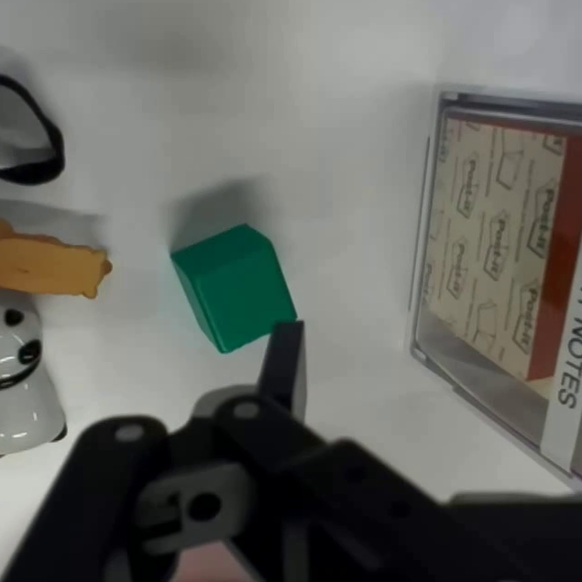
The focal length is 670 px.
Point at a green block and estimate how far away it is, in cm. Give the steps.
Location: (226, 267)
Edges: (215, 235), (257, 338)
Size in pixels = √((257 - 215)² + (338 - 235)²) = 111 px
Physical size ≈ 3.9 cm
Depth = focal length × physical size / size in pixels = 670 × 3.9 / 111 = 23.5 cm
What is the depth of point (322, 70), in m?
0.242
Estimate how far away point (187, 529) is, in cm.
11.3
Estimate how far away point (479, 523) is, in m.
0.086
